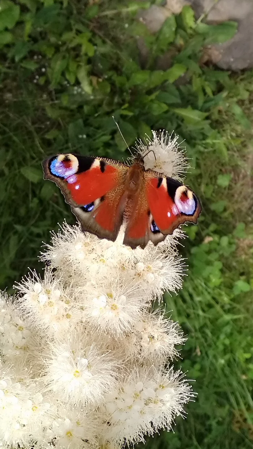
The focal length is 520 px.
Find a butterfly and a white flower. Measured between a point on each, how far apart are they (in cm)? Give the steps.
Butterfly: pixel (122, 198), depth ≈ 17.7 cm
White flower: pixel (79, 373), depth ≈ 15.6 cm
Difference across the image ≈ 5.5 cm
Depth difference = 17.7 - 15.6 = 2.1 cm
Distance = sqrt(difference across the image^2 + depth difference^2) = sqrt(5.5^2 + 2.1^2) = 5.9 cm
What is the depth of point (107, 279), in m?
0.173
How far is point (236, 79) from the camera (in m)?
0.252
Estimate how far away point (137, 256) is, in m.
0.177
